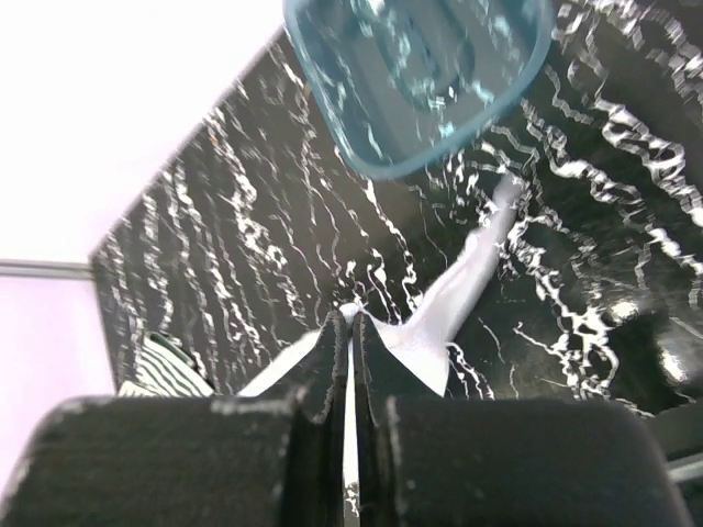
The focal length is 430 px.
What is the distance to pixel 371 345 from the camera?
4.38 inches

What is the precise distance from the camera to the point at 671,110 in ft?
1.262

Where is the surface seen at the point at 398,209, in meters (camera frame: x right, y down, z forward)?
(0.053, -0.074, 0.540)

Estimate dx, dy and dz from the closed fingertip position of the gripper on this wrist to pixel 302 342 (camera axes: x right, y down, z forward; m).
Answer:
(-0.073, 0.084, 0.454)

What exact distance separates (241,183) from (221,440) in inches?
28.44

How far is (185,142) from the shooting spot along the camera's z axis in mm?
816

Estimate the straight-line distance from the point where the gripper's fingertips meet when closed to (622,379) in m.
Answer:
0.355

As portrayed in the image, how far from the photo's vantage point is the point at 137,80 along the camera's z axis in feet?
2.190

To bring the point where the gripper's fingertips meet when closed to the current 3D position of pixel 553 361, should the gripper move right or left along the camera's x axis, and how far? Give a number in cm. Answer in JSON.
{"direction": "right", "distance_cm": 19.8}

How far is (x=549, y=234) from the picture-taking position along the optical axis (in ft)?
1.431

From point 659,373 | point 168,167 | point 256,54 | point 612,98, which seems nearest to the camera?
point 659,373

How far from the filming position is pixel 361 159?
491mm

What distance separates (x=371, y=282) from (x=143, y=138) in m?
0.526

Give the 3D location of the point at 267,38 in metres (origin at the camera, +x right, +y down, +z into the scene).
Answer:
(-0.145, -0.376, 0.701)

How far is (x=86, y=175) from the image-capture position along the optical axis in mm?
789

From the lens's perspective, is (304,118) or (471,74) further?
(304,118)

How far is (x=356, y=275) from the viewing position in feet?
1.864

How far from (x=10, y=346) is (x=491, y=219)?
3.046ft

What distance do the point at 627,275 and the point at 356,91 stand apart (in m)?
0.405

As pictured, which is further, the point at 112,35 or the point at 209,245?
the point at 209,245

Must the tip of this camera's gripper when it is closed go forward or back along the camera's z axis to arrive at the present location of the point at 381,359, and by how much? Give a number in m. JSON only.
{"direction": "back", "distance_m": 0.049}

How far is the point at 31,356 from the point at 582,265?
994mm

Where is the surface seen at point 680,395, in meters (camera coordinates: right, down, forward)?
(0.280, 0.110, 0.366)

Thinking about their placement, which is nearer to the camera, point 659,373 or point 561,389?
point 659,373

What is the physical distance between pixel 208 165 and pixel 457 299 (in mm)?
523

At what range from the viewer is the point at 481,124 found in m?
0.446

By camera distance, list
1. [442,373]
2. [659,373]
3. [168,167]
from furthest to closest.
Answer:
1. [168,167]
2. [442,373]
3. [659,373]
